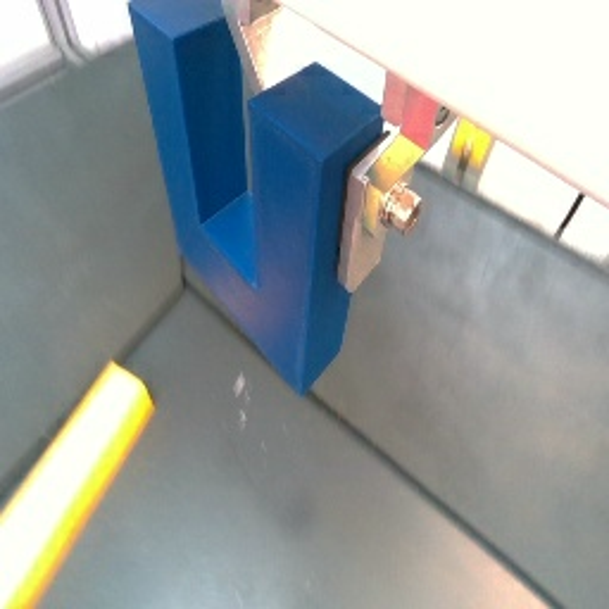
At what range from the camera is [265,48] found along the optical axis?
0.127 metres

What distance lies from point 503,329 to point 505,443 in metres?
0.076

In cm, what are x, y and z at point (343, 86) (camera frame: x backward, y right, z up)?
(-12.8, 1.6, 5.7)

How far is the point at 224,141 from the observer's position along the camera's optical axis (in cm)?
17.9

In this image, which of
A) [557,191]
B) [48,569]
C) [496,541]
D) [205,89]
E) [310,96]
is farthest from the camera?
[557,191]

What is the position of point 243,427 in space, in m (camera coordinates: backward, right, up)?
(-0.380, -0.055, -0.092)

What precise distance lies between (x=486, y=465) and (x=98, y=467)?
1.136ft

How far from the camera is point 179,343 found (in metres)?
0.421

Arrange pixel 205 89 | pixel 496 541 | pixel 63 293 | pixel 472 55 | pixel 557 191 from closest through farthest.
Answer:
pixel 472 55 < pixel 205 89 < pixel 496 541 < pixel 63 293 < pixel 557 191

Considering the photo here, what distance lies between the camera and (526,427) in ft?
1.054

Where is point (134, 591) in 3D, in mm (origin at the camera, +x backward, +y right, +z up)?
(-308, -136, -178)

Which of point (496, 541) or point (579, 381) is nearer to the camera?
point (579, 381)

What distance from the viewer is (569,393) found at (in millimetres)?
307

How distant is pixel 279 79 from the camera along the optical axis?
134 mm

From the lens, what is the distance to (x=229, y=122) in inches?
6.92

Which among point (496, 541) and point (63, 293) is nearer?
point (496, 541)

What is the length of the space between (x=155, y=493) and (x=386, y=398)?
0.753 ft

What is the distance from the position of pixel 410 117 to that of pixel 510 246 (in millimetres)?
272

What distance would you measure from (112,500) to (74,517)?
3.2 centimetres

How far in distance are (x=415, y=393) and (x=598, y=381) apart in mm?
144

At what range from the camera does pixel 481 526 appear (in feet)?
1.104

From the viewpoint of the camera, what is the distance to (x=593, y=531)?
304 millimetres

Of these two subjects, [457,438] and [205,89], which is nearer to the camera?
[205,89]
